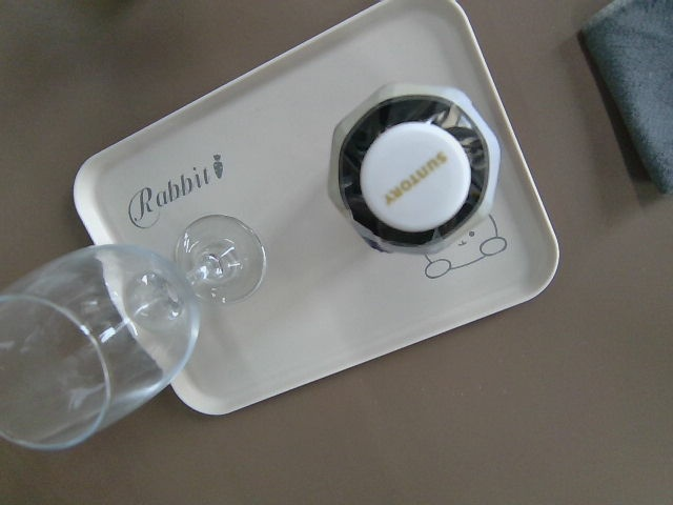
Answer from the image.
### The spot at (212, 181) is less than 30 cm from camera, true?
No.

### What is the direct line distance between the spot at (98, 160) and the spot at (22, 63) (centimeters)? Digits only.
9.2

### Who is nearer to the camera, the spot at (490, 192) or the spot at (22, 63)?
spot at (490, 192)

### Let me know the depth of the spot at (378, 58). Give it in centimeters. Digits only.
32.6

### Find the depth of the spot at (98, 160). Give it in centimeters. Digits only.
36.0

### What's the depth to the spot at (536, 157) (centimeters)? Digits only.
32.7

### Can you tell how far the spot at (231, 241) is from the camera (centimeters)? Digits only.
36.4

